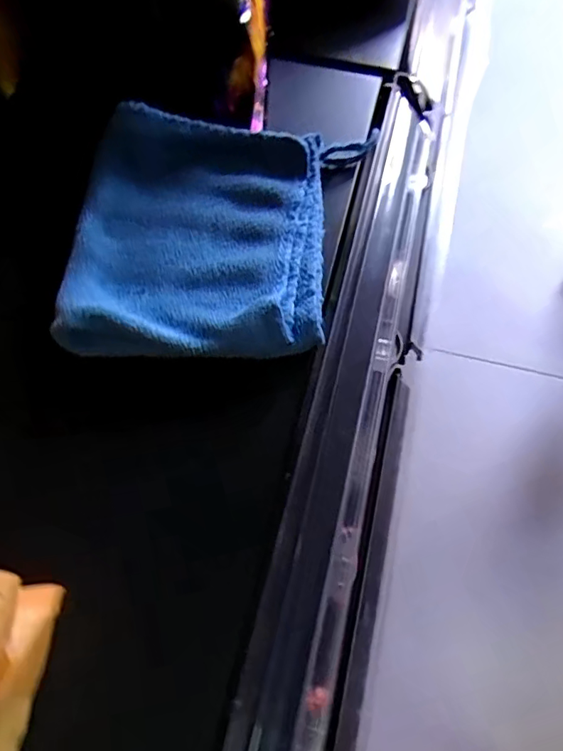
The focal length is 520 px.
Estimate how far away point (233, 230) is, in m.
0.21
